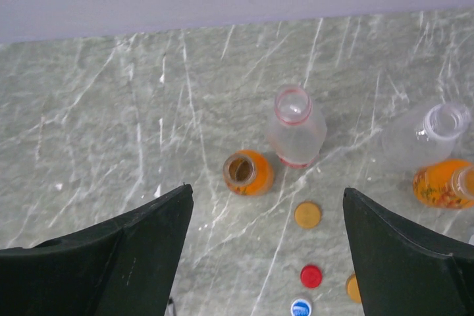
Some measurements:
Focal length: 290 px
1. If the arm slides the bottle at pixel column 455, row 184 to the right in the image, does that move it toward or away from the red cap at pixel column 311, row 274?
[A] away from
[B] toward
A
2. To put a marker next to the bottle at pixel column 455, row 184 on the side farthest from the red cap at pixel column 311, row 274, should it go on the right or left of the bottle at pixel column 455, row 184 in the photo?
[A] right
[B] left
A
